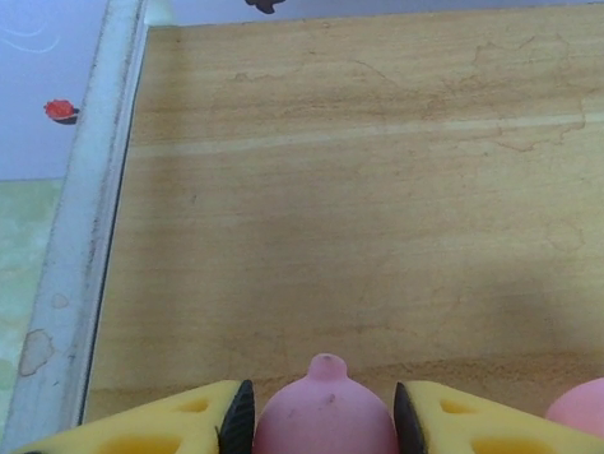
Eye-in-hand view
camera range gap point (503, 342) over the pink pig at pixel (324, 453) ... 3.9 cm
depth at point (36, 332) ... 10.0 cm
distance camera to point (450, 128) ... 15.0 cm
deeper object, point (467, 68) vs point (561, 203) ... point (467, 68)
